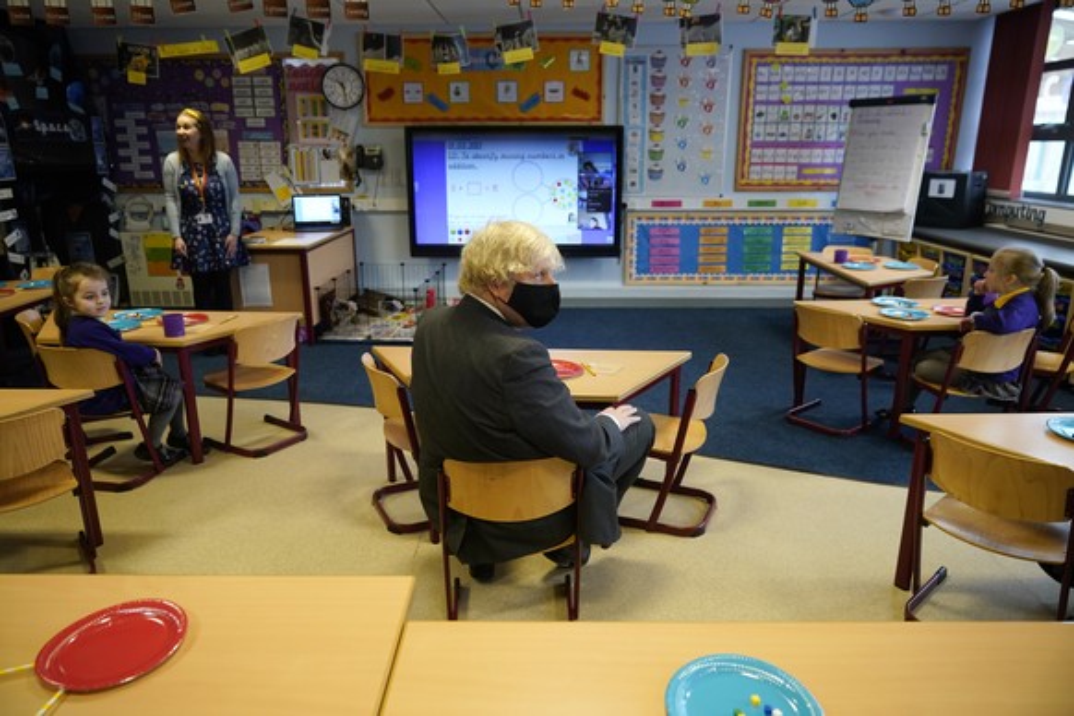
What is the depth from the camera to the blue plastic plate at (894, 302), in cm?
408.6
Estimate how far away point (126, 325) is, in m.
3.535
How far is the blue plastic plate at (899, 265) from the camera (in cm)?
506.2
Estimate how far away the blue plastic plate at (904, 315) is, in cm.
381.8
